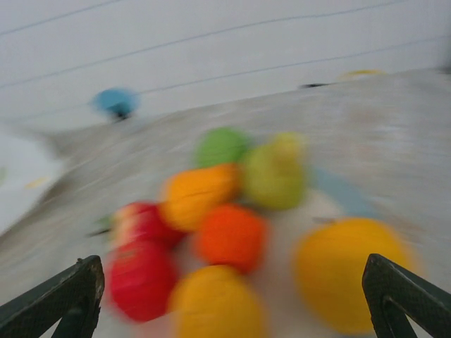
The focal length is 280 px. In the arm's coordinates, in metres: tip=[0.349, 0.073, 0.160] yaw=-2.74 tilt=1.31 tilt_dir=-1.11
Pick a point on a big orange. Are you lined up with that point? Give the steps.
Big orange: pixel (349, 282)
Where the gripper would land if lowered straight down: below the image
Error right in the image ≈ 0.053 m
Error up in the image ≈ 0.030 m
Image right, in the arm's axes = (cos(yaw), sin(yaw)) = (cos(-2.74), sin(-2.74)) = (-0.920, -0.391)
Image up, in the arm's axes = (-sin(yaw), cos(yaw)) = (0.391, -0.920)
Move = error right * image right + error up * image up = 0.053 * (-0.920, -0.391) + 0.030 * (0.391, -0.920) = (-0.037, -0.048) m
Target = tip + move = (0.349, 0.073) + (-0.037, -0.048) = (0.312, 0.025) m
Distance to move = sqrt((-0.037)^2 + (-0.048)^2) = 0.061 m
Lined up (within 0.02 m)? 0.061 >= 0.02, so no
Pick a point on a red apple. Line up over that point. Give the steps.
Red apple: pixel (139, 283)
Where the gripper would land if lowered straight down: below the image
Error right in the image ≈ -0.091 m
Error up in the image ≈ 0.049 m
Image right, in the arm's axes = (cos(yaw), sin(yaw)) = (cos(-2.74), sin(-2.74)) = (-0.920, -0.391)
Image up, in the arm's axes = (-sin(yaw), cos(yaw)) = (0.391, -0.920)
Move = error right * image right + error up * image up = -0.091 * (-0.920, -0.391) + 0.049 * (0.391, -0.920) = (0.103, -0.009) m
Target = tip + move = (0.349, 0.073) + (0.103, -0.009) = (0.452, 0.064) m
Distance to move = sqrt(0.103^2 + (-0.009)^2) = 0.103 m
Lined up before the move (within 0.02 m)? 0.103 >= 0.02, so no
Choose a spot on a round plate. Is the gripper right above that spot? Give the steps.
Round plate: pixel (344, 196)
Where the gripper would land if lowered straight down: below the image
Error right in the image ≈ 0.089 m
Error up in the image ≈ 0.154 m
Image right, in the arm's axes = (cos(yaw), sin(yaw)) = (cos(-2.74), sin(-2.74)) = (-0.920, -0.391)
Image up, in the arm's axes = (-sin(yaw), cos(yaw)) = (0.391, -0.920)
Move = error right * image right + error up * image up = 0.089 * (-0.920, -0.391) + 0.154 * (0.391, -0.920) = (-0.022, -0.176) m
Target = tip + move = (0.349, 0.073) + (-0.022, -0.176) = (0.327, -0.103) m
Distance to move = sqrt((-0.022)^2 + (-0.176)^2) = 0.177 m
Lined up (within 0.02 m)? 0.177 >= 0.02, so no
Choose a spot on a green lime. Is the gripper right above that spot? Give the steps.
Green lime: pixel (222, 146)
Where the gripper would land if lowered straight down: below the image
Error right in the image ≈ -0.030 m
Error up in the image ≈ 0.189 m
Image right, in the arm's axes = (cos(yaw), sin(yaw)) = (cos(-2.74), sin(-2.74)) = (-0.920, -0.391)
Image up, in the arm's axes = (-sin(yaw), cos(yaw)) = (0.391, -0.920)
Move = error right * image right + error up * image up = -0.030 * (-0.920, -0.391) + 0.189 * (0.391, -0.920) = (0.101, -0.162) m
Target = tip + move = (0.349, 0.073) + (0.101, -0.162) = (0.450, -0.089) m
Distance to move = sqrt(0.101^2 + (-0.162)^2) = 0.191 m
Lined up (within 0.02 m)? 0.191 >= 0.02, so no
